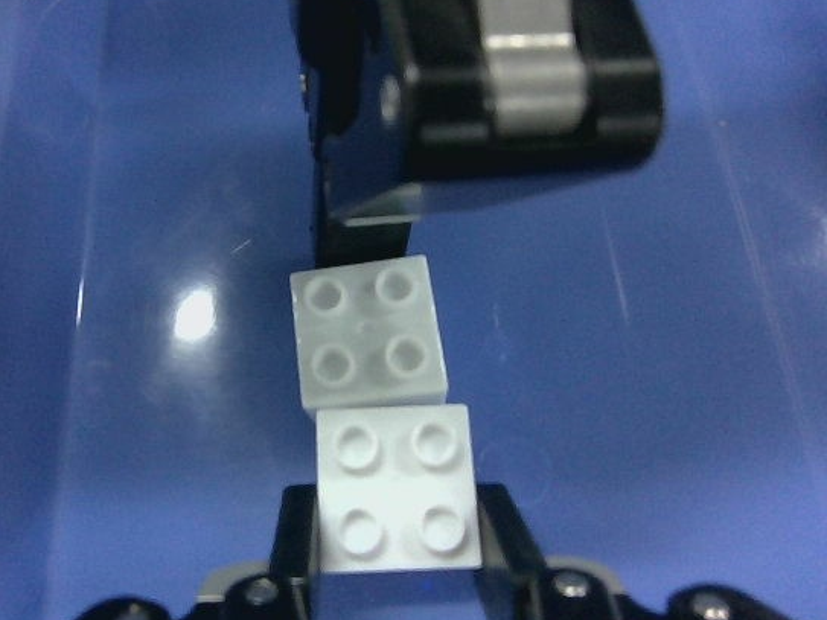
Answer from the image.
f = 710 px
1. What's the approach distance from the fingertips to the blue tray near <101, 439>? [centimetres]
1.5cm
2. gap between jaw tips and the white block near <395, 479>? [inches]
0.9in
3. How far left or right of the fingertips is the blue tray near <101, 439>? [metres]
0.071m left
